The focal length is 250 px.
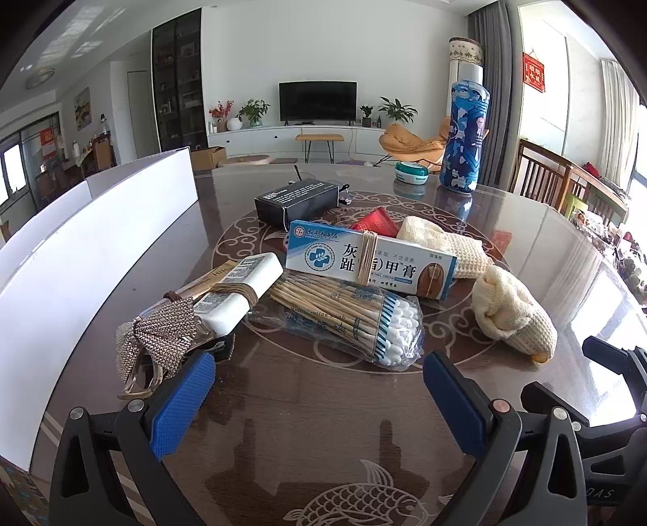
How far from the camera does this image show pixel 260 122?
249.7 cm

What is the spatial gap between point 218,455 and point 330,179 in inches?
18.40

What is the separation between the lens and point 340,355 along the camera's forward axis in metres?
0.165

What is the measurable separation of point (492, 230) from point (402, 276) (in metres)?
0.258

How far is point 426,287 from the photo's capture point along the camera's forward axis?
0.627 feet

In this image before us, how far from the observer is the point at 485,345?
0.164 meters

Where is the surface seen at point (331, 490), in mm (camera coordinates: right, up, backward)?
(8, -110, -97)

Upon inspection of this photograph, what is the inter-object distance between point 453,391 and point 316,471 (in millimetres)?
85

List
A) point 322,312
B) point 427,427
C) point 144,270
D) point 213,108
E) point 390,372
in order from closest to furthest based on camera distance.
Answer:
point 427,427, point 390,372, point 322,312, point 144,270, point 213,108

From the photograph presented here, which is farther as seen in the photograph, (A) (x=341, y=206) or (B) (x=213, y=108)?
(B) (x=213, y=108)

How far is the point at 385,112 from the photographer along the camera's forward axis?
228.3 cm

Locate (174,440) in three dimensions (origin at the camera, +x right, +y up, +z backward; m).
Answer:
(-0.050, -0.056, -0.063)

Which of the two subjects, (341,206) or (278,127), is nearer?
(341,206)

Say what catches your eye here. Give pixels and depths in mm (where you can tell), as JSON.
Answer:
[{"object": "white container", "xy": [81, 259]}, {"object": "rhinestone bow", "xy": [158, 336], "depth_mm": 116}, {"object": "red packet", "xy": [374, 223], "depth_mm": 251}, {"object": "blue-white ointment box", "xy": [372, 263], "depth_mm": 193}, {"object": "black box", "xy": [299, 200], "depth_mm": 287}, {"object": "dark round table", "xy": [324, 405], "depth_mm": 138}]

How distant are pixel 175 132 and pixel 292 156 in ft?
5.796

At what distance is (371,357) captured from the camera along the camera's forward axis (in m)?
0.153

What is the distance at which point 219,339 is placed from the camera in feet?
0.487

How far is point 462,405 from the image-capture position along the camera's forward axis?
6.9cm
